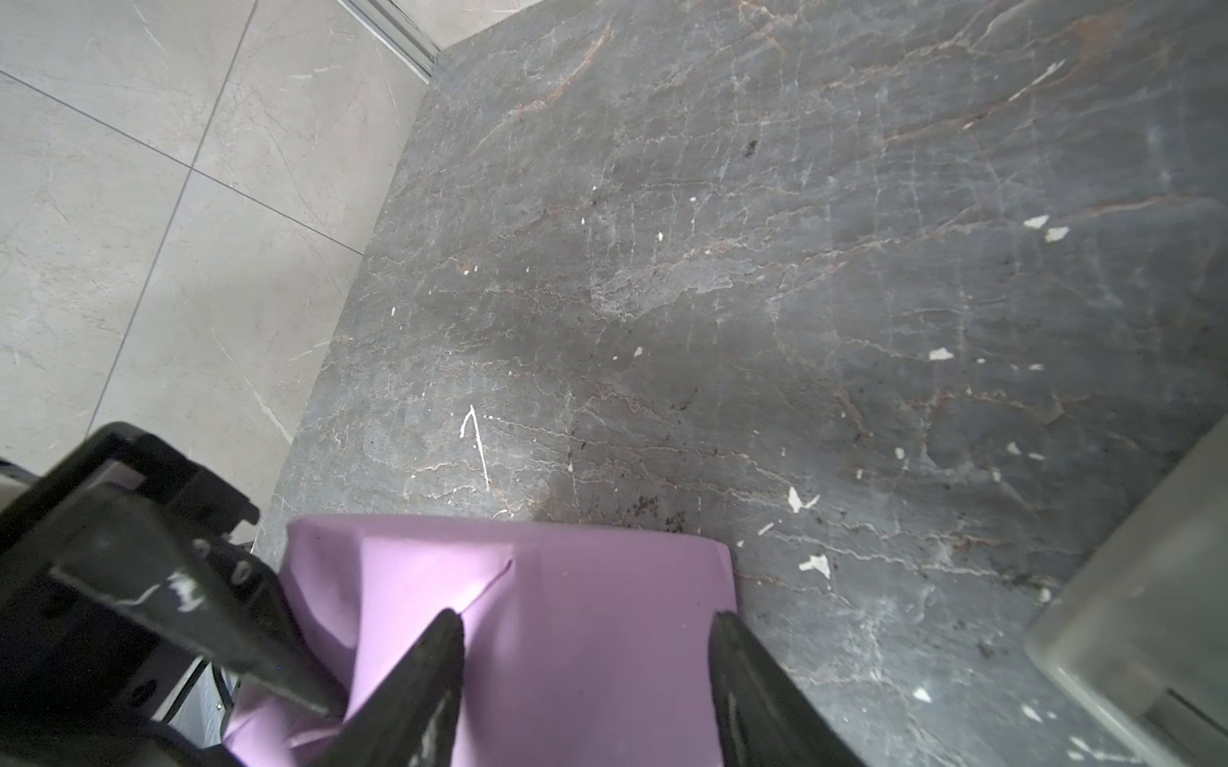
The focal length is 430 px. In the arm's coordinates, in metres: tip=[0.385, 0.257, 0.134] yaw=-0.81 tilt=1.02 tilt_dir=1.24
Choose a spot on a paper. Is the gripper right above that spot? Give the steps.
Paper: pixel (584, 583)
Spot straight below the gripper: (680, 611)
Error right in the image ~ -0.009 m
Error up in the image ~ 0.009 m
Image right, in the arm's axes = (cos(yaw), sin(yaw)) = (cos(-0.81), sin(-0.81)) = (0.689, -0.724)
Image up, in the arm's axes = (-sin(yaw), cos(yaw)) = (0.724, 0.689)
Move = error right * image right + error up * image up = -0.009 * (0.689, -0.724) + 0.009 * (0.724, 0.689) = (0.000, 0.013) m
Goal = tip + move = (0.385, 0.257) + (0.000, 0.013) = (0.385, 0.270) m
Length of the move = sqrt(0.000**2 + 0.013**2) = 0.013 m
Lined up (within 0.02 m)? 0.013 < 0.02, so yes
